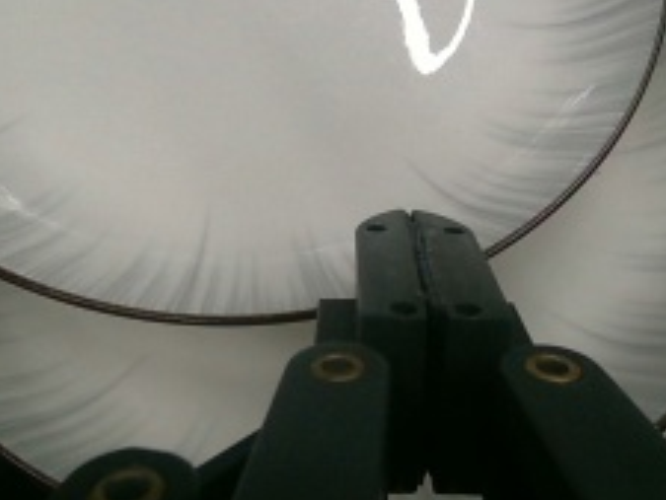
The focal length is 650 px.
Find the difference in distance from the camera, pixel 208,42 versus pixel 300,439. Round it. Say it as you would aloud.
ten centimetres

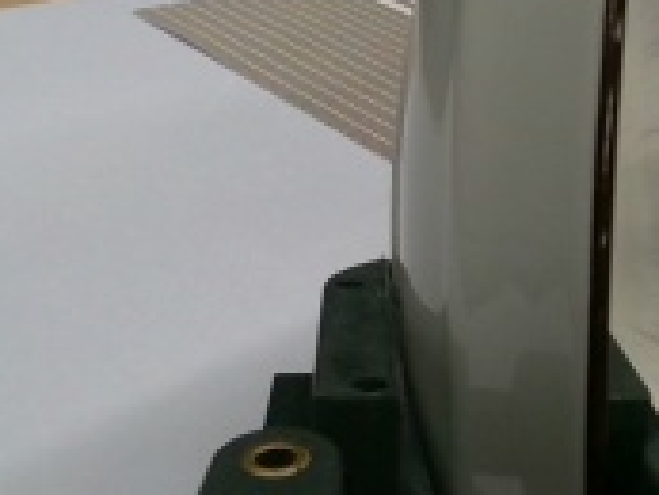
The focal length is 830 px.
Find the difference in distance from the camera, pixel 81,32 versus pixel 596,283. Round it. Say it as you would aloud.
thirty-nine centimetres

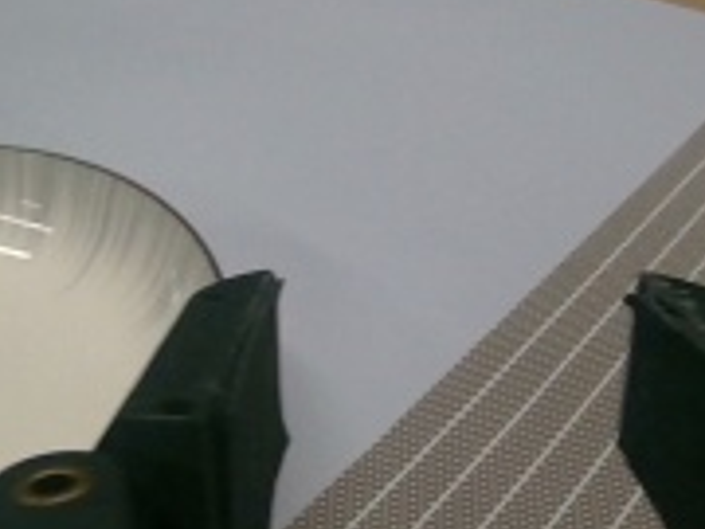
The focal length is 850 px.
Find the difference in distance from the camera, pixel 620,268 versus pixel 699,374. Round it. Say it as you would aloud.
twenty centimetres

